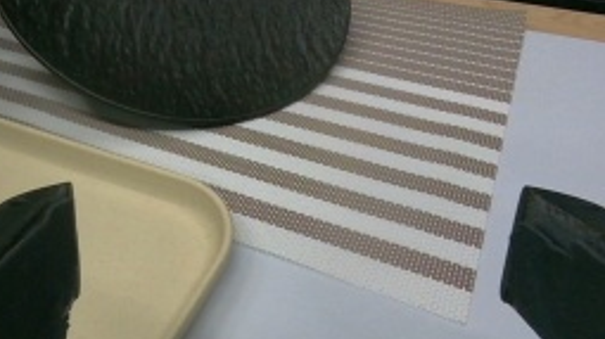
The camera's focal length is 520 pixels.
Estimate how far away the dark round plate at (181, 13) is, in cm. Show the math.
True size: about 19.8 cm
Edges: (1, 13), (349, 13)
Size in pixels = 349 - 1 = 348 px
Distance from the camera = focal length * true size / size in pixels = 520 * 19.8 / 348 = 29.6 cm
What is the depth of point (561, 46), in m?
0.321
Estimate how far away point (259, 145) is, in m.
0.252
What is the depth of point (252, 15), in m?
0.296
